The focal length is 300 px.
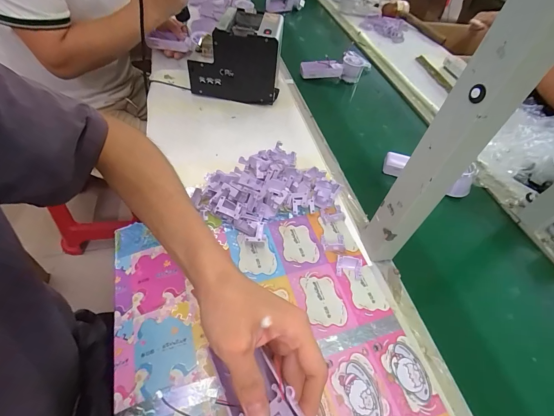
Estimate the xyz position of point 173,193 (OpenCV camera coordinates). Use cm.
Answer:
(-9.9, -1.4, 28.5)

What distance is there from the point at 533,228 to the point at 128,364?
0.68 metres

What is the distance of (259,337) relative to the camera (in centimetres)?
21.9

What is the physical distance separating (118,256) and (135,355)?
0.14m

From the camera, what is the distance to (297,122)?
63.6 centimetres

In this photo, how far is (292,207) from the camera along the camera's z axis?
474 mm

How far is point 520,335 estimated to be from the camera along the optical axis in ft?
1.36

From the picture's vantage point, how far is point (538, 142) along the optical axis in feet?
2.00

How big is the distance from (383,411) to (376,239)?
0.667ft

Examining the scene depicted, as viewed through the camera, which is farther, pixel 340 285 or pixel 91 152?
pixel 340 285

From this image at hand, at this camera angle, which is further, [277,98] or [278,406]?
[277,98]

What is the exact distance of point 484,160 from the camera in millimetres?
629

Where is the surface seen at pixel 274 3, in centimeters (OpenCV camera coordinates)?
(-0.9, -78.7, 113.4)

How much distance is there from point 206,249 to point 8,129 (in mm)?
179

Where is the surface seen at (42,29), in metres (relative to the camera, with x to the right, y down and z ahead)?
(-0.447, -0.339, 0.566)

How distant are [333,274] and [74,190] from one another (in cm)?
32.7

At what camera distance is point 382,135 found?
69.2 centimetres

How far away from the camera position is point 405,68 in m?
0.97

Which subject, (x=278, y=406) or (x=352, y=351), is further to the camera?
(x=352, y=351)

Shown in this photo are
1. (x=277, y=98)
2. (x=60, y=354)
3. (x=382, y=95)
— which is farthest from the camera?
(x=382, y=95)

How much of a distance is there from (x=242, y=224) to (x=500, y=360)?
1.346 ft

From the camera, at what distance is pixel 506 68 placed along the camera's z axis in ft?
0.73

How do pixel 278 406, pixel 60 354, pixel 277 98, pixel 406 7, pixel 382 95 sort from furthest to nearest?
pixel 406 7
pixel 382 95
pixel 277 98
pixel 60 354
pixel 278 406
